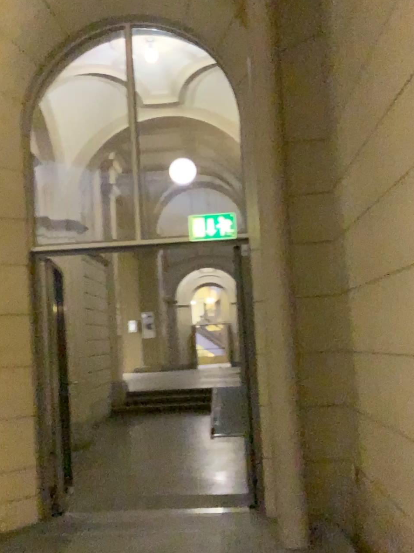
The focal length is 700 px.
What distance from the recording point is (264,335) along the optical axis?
4.59 meters

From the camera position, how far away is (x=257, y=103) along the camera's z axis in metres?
4.74

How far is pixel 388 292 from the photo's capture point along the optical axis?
11.1ft

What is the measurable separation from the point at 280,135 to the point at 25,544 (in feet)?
10.9

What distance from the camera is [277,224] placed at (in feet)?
15.4

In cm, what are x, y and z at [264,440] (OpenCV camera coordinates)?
(38, 108, 460)

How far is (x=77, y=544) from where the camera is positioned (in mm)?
4672

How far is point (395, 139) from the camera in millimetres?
3107

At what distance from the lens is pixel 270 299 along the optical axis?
460 centimetres

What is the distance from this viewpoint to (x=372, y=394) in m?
3.84

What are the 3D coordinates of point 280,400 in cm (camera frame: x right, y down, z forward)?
(48, 81, 456)

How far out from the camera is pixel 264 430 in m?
4.60

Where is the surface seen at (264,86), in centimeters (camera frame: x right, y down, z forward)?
(38, -128, 479)
